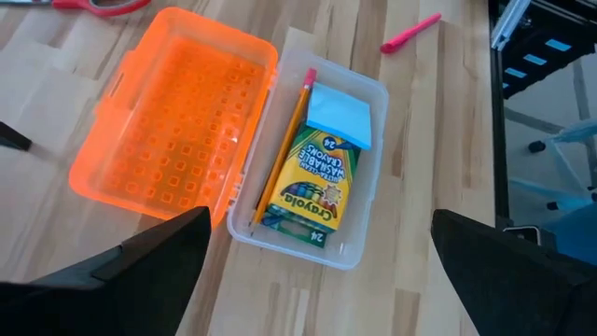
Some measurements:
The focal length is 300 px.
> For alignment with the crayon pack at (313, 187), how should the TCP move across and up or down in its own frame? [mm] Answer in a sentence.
It's 3 millimetres to the right and 63 millimetres down in the gripper's frame.
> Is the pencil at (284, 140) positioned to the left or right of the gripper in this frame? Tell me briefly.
Left, no doubt.
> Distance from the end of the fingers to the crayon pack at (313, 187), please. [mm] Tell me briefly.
approx 192 millimetres
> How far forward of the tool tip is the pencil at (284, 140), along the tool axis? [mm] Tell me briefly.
Roughly 220 millimetres ahead of the tips.
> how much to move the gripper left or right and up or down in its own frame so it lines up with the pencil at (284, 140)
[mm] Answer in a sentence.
The in-plane displacement from the gripper axis to the pencil at (284, 140) amounts to 27 millimetres to the left and 25 millimetres down.
